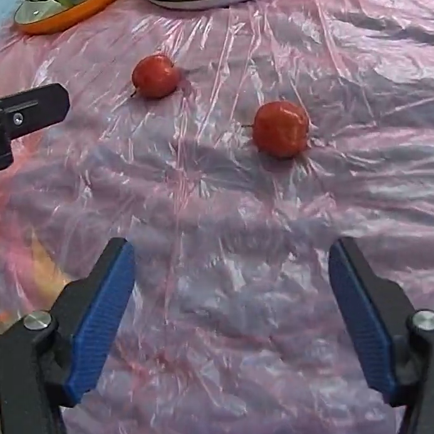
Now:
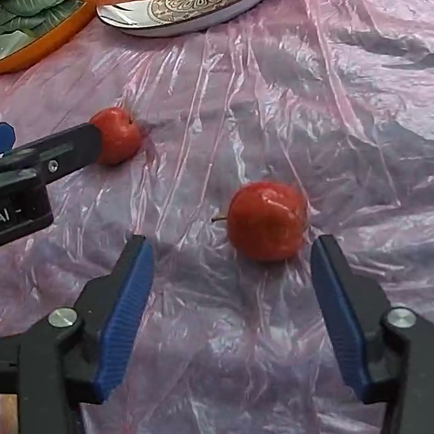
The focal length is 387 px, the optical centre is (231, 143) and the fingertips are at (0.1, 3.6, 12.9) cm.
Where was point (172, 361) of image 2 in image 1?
[209, 226]
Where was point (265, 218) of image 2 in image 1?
[281, 120]
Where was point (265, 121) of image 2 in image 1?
[279, 67]
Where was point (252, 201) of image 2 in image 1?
[272, 111]
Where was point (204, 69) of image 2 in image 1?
[230, 33]
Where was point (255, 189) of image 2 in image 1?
[274, 104]
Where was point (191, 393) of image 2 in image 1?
[223, 251]
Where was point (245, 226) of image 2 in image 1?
[267, 127]
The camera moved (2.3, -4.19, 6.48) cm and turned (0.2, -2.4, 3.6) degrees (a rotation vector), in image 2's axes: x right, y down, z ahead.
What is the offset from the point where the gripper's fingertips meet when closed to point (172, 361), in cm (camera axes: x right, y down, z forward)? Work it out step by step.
Match in image 1: (209, 226)
Lens distortion: too large to triangulate
Depth by eye ≈ 13.7 cm
Right of the camera ≈ -2.4 cm
Down from the camera ≈ 8.8 cm
Offset = (right, down, depth) - fingertips = (-2.4, 8.8, 13.7) - (0.1, 3.6, 12.9) = (-2.5, 5.2, 0.8) cm
Between the fingers? no
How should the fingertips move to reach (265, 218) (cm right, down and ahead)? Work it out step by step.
Match in image 1: (281, 120)
Lens distortion: small
Without the rotation = (281, 120) rotated by (-0.2, 2.4, -3.6) degrees = (296, 118)
Shift in y = 118 - 218 = -100 px
Pixels from centre = 118 - 143 = -25 px
Depth = (focal length * move down - pixels from centre * move ahead) / shift = (387 * (-4.19) - (-25) * 6.48) / (-100) = (-1621.53 - (-162)) / (-100) = -1459.53 / (-100) = 14.6 cm
Right of the camera = (x - centre x) * depth / focal length = (265 - 231) * 14.6 / 387 = 1.3 cm
Down from the camera = (y - centre y) * depth / focal length = (218 - 143) * 14.6 / 387 = 2.8 cm
Offset = (right, down, depth) - fingertips = (1.3, 2.8, 14.6) - (0.1, 3.6, 12.9) = (1.2, -0.8, 1.7) cm
Between the fingers? no
